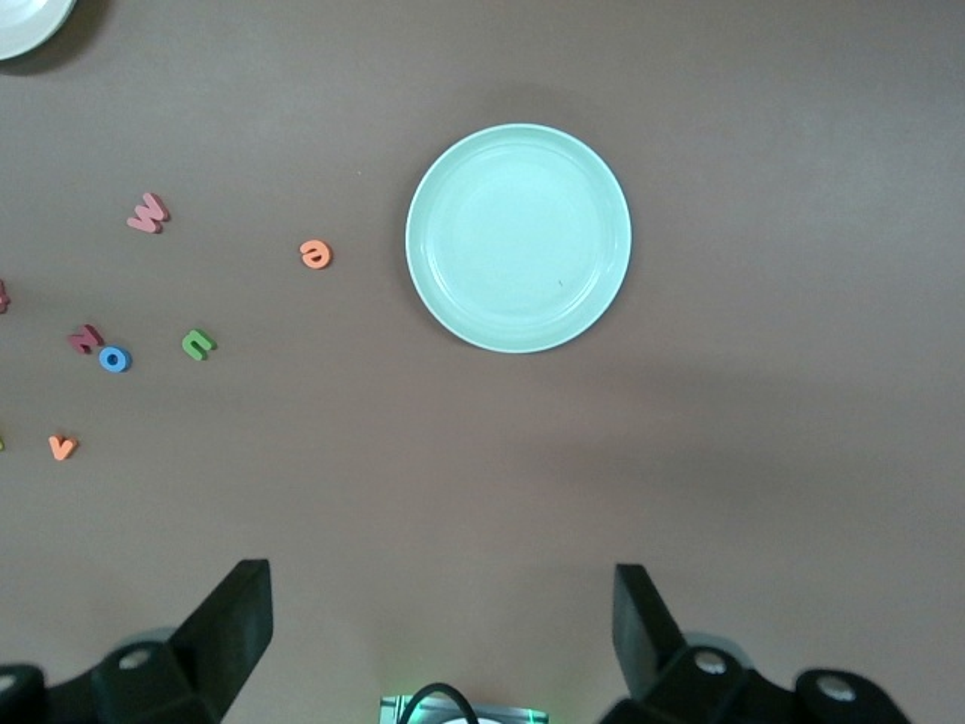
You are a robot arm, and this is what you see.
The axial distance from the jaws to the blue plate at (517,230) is 0.38 m.
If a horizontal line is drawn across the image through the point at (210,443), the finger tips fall below it.
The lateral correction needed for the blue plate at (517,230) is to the right.
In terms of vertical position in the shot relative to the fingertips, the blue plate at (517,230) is further up.
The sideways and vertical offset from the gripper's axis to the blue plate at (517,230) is 0.04 m to the right and 0.14 m up.
